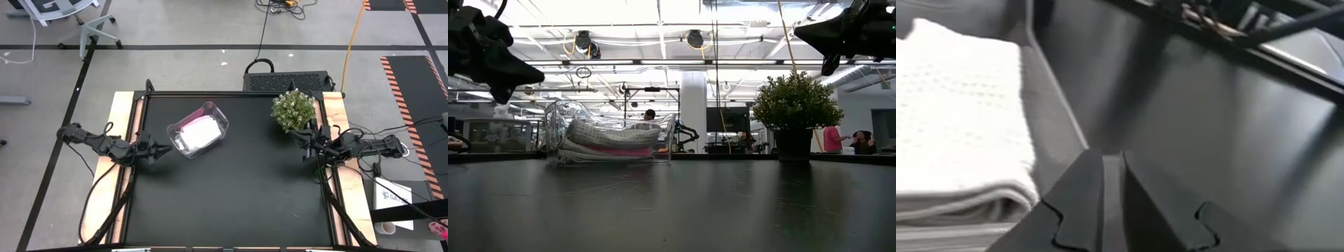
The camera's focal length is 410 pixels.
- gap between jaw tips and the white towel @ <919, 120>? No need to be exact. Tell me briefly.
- 151 millimeters, roughly.
